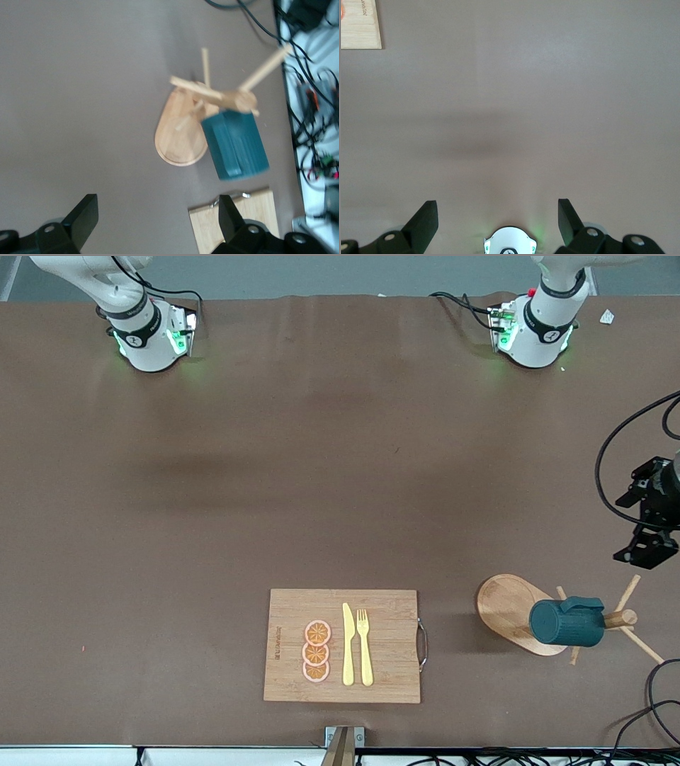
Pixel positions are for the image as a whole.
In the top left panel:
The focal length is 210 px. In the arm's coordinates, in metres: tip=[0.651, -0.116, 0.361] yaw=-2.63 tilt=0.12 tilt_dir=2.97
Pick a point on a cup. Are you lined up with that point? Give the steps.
Cup: at (235, 145)
Going straight down, the gripper lands at: (153, 130)
Error right in the picture ≈ 0.106 m
Error up in the picture ≈ 0.022 m (measured parallel to the ground, though from here the point appears below the landing spot)
Picture right, in the arm's axes = (cos(yaw), sin(yaw)) = (cos(-2.63), sin(-2.63)) = (-0.872, -0.490)
Picture up, in the arm's axes = (-sin(yaw), cos(yaw)) = (0.490, -0.872)
Move = error right · picture right + error up · picture up = 0.106 · (-0.872, -0.490) + 0.022 · (0.490, -0.872) = (-0.082, -0.071) m
Goal = tip + move = (0.651, -0.116) + (-0.082, -0.071) = (0.569, -0.187) m
Length of the move = √((-0.082)² + (-0.071)²) = 0.108 m
Lined up (within 0.02 m)? 0.108 ≥ 0.02, so no
